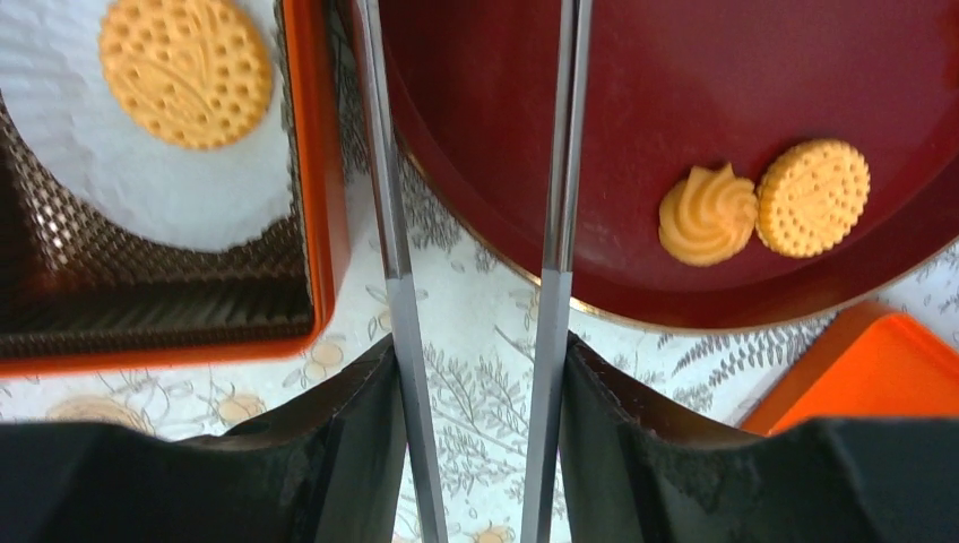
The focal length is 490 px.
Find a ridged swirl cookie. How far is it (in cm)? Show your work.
Position in the image: (707, 208)
Endpoints: (659, 216), (757, 216)
Apparent size = 757 - 659 = 98 px
Physical size ≈ 4.0 cm
Depth = focal length · physical size / apparent size = 490 · 4.0 / 98 = 20.0 cm
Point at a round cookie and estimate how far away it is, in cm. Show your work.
Position in the image: (184, 57)
Endpoints: (103, 74), (271, 74)
Apparent size = 271 - 103 = 168 px
Physical size ≈ 5.0 cm
Depth = focal length · physical size / apparent size = 490 · 5.0 / 168 = 14.6 cm
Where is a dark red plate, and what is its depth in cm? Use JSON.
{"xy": [734, 78], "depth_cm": 18.8}
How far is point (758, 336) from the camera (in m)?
0.236
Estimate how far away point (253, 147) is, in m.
0.158
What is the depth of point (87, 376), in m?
0.189
